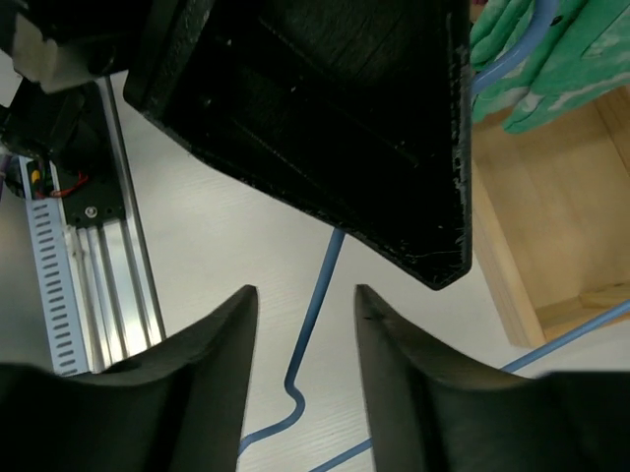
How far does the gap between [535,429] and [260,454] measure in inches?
18.37

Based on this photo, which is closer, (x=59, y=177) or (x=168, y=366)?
(x=168, y=366)

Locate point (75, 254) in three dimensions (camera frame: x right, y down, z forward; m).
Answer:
(-0.295, 0.018, 0.471)

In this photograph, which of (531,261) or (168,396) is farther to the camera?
(531,261)

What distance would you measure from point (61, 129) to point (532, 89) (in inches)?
17.17

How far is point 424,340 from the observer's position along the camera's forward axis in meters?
0.09

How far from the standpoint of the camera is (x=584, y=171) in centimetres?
48.1

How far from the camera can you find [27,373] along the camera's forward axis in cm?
3.3

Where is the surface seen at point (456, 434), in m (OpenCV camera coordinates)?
(0.017, 0.024, 0.047)

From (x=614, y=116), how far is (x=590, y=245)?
165mm

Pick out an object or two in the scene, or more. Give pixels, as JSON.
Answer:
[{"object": "hanger", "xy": [313, 319]}]

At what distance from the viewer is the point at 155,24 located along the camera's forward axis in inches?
2.52

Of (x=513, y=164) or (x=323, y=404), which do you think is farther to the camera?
(x=513, y=164)

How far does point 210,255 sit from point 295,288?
11.3 centimetres

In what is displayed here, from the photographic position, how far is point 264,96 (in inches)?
3.14

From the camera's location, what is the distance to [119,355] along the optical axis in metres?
0.45

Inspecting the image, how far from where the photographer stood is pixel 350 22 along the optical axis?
68 millimetres

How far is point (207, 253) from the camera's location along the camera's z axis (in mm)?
474
